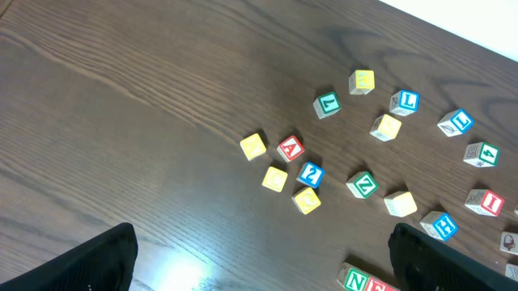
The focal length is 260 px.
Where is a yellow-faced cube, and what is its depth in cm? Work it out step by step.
Position in the image: (304, 198)
Edges: (297, 206), (316, 194)
Size in pixels = sqrt((316 - 297)**2 + (206 - 194)**2) = 22 px
Actual size ~ 3.2 cm
Depth = focal length * actual size / size in pixels = 260 * 3.2 / 22 = 37.8 cm
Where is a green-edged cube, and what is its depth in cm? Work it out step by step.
Position in the image: (326, 104)
Edges: (315, 109), (338, 100)
Size in pixels = sqrt((338 - 315)**2 + (109 - 100)**2) = 25 px
Actual size ~ 3.8 cm
Depth = focal length * actual size / size in pixels = 260 * 3.8 / 25 = 39.5 cm
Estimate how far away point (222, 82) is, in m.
0.44
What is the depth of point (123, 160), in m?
0.41
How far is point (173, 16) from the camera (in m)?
0.45
